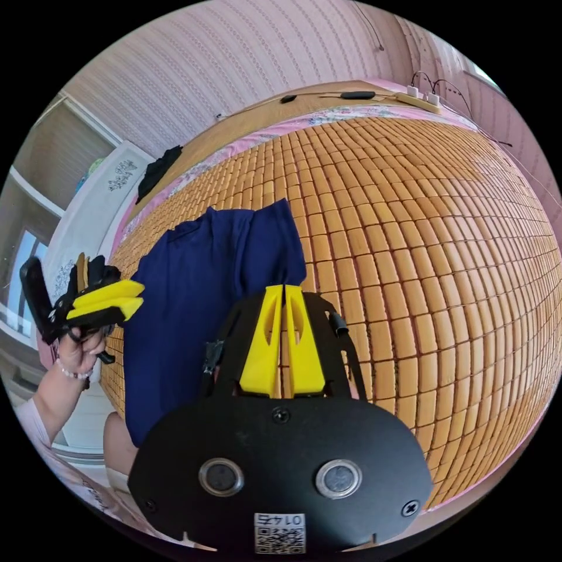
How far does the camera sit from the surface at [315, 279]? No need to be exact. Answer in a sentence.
The surface at [315, 279] lies at roughly 21 centimetres from the camera.
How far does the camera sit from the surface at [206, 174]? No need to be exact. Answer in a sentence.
The surface at [206, 174] lies at roughly 47 centimetres from the camera.
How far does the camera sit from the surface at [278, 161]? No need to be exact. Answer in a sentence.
The surface at [278, 161] lies at roughly 32 centimetres from the camera.
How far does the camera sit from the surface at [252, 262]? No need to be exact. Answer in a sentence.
The surface at [252, 262] lies at roughly 23 centimetres from the camera.
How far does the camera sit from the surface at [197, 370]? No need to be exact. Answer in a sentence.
The surface at [197, 370] lies at roughly 23 centimetres from the camera.
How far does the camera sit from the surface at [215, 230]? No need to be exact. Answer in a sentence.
The surface at [215, 230] lies at roughly 29 centimetres from the camera.
